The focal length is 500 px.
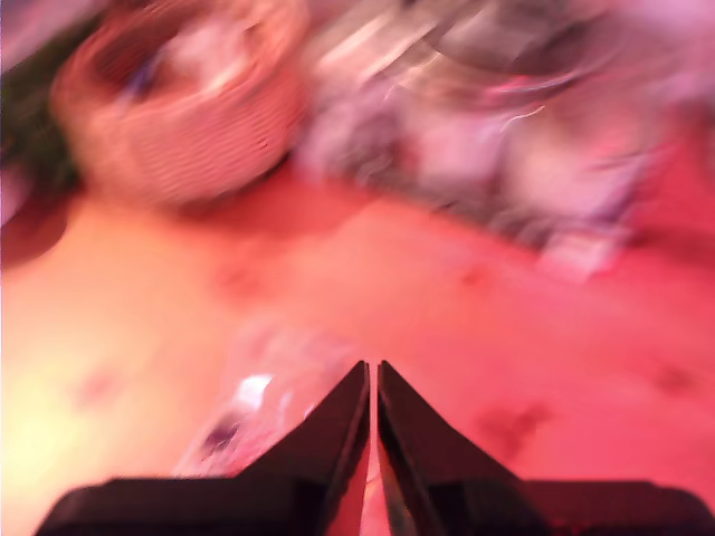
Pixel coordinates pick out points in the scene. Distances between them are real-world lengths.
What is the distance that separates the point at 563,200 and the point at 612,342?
119 millimetres

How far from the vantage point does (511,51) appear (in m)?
0.43

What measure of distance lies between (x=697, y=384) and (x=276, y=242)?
1.184ft

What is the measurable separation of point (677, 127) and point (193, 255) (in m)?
0.52

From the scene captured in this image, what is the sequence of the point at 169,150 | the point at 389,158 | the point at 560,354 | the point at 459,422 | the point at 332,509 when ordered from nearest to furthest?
1. the point at 332,509
2. the point at 459,422
3. the point at 560,354
4. the point at 169,150
5. the point at 389,158

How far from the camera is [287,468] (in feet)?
0.27

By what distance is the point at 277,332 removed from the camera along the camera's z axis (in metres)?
0.42

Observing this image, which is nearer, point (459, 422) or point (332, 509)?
point (332, 509)

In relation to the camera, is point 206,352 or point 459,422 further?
point 206,352

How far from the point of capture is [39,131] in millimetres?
471

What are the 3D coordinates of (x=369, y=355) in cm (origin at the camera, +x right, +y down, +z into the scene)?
(0.3, 6.7, 40.0)

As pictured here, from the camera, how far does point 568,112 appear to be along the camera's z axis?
1.255 feet

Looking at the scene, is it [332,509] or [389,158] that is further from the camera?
[389,158]

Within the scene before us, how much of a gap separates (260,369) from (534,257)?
25.0 centimetres

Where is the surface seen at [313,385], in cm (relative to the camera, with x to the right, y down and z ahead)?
(-4.0, 8.8, 38.7)

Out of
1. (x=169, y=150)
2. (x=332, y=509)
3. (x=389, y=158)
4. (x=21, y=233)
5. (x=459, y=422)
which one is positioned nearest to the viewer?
(x=332, y=509)

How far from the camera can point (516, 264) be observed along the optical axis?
1.465 feet

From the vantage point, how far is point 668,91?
0.40m

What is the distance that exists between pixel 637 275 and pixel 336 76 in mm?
304

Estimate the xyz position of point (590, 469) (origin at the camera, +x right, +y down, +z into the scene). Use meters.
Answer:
(0.151, 0.133, 0.341)

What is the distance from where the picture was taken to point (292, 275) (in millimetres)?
452

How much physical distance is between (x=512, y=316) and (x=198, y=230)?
0.990 ft

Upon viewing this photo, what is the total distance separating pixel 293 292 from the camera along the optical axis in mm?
441
